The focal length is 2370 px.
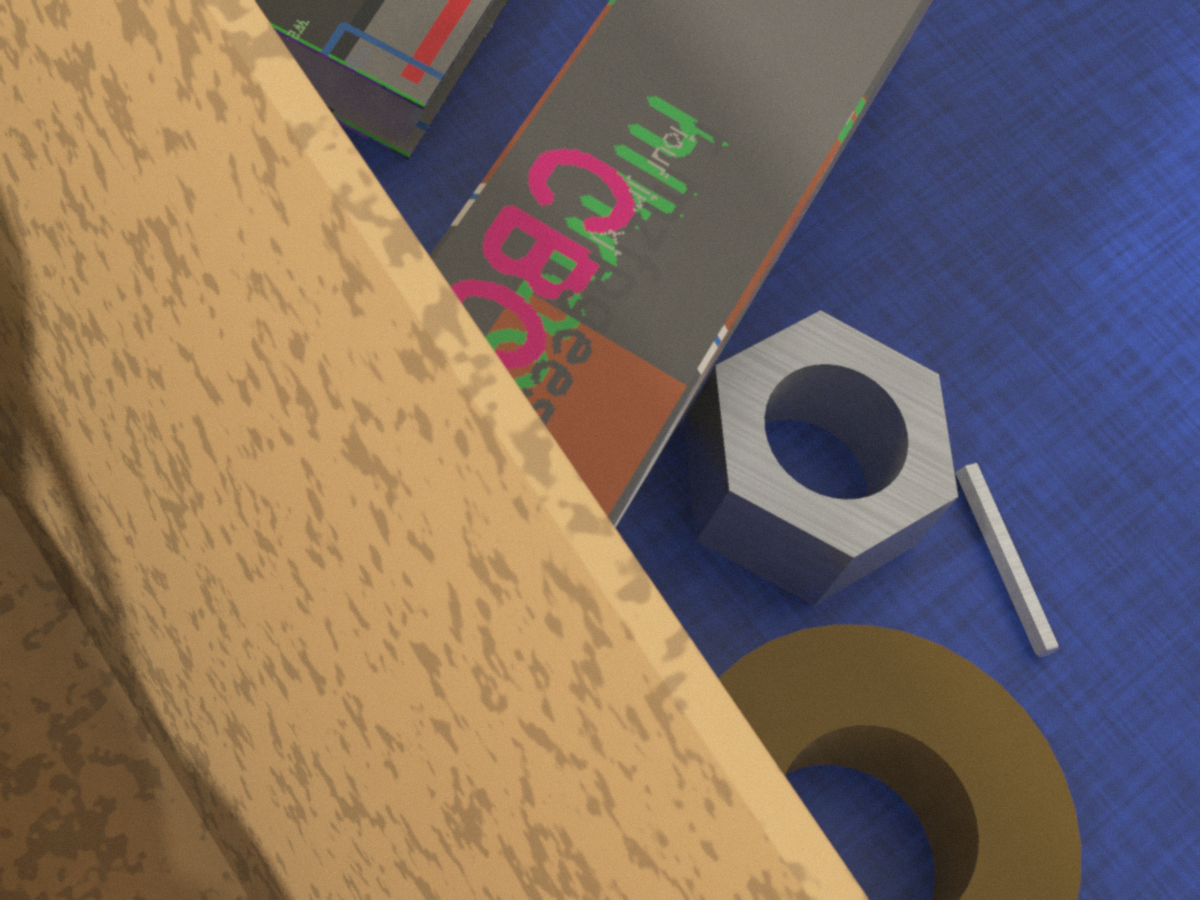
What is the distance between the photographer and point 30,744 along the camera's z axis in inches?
13.66

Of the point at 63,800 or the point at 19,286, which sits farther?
the point at 63,800

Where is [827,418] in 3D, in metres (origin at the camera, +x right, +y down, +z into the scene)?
(0.039, -0.005, 0.403)

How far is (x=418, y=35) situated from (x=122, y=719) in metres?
0.13

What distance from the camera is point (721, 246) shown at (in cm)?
31.8

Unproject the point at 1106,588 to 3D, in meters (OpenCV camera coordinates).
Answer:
(0.087, 0.024, 0.405)

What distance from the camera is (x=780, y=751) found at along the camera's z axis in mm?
356

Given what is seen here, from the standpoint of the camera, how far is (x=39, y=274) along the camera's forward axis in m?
0.29

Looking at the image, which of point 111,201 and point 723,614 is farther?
point 723,614

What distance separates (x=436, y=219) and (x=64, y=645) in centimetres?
10.1

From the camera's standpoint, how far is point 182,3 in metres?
0.21

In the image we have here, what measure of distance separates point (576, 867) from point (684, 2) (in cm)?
15.1

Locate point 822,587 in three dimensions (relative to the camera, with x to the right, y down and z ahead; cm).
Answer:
(3.6, 2.2, 38.4)

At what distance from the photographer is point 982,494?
15.85 inches

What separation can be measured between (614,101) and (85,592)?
0.11 meters

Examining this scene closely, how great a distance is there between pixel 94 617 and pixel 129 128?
0.12 meters

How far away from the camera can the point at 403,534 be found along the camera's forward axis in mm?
226

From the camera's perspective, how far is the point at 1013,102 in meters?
0.45

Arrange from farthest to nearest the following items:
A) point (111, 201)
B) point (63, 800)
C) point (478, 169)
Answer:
point (478, 169)
point (63, 800)
point (111, 201)

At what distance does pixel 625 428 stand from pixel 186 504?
5.7 centimetres

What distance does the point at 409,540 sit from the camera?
225 millimetres

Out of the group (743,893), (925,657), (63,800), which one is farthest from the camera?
(925,657)
